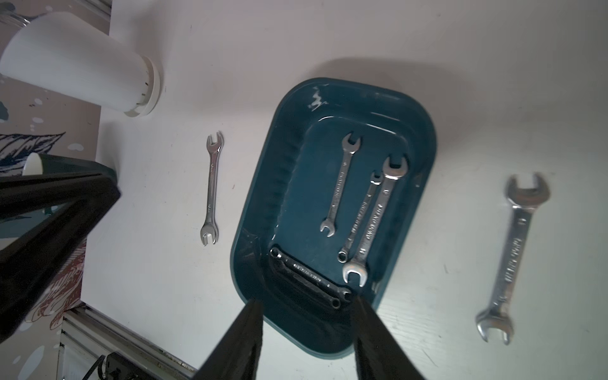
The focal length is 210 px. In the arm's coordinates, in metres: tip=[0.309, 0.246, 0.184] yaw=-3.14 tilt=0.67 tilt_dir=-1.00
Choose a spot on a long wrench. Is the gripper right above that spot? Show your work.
Long wrench: pixel (376, 180)
Spot straight below the gripper: (361, 248)
Offset right in the picture: about 0.019 m
Offset up in the picture: about 0.075 m
Picture right, in the arm's axes = (cos(yaw), sin(yaw)) = (cos(-3.14), sin(-3.14)) = (-1.000, -0.002)
Picture up, in the arm's axes = (-sin(yaw), cos(yaw)) = (0.002, -1.000)
Move = offset right * picture right + offset up * picture up = 0.019 * (-1.000, -0.002) + 0.075 * (0.002, -1.000) = (-0.019, -0.075) m
Goal = tip + move = (0.309, 0.246) + (-0.019, -0.075) = (0.290, 0.171) m
Distance to move = sqrt((-0.019)^2 + (-0.075)^2) = 0.077 m
Lined up (within 0.02 m)? 0.077 >= 0.02, so no
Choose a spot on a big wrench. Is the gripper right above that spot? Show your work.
Big wrench: pixel (349, 148)
Spot straight below the gripper: (361, 248)
Offset right in the picture: about -0.013 m
Offset up in the picture: about 0.113 m
Picture right, in the arm's axes = (cos(yaw), sin(yaw)) = (cos(-3.14), sin(-3.14)) = (-1.000, -0.002)
Picture up, in the arm's axes = (-sin(yaw), cos(yaw)) = (0.002, -1.000)
Move = offset right * picture right + offset up * picture up = -0.013 * (-1.000, -0.002) + 0.113 * (0.002, -1.000) = (0.013, -0.113) m
Goal = tip + move = (0.309, 0.246) + (0.013, -0.113) = (0.322, 0.133) m
Distance to move = sqrt(0.013^2 + (-0.113)^2) = 0.114 m
Lined up (within 0.02 m)? 0.114 >= 0.02, so no
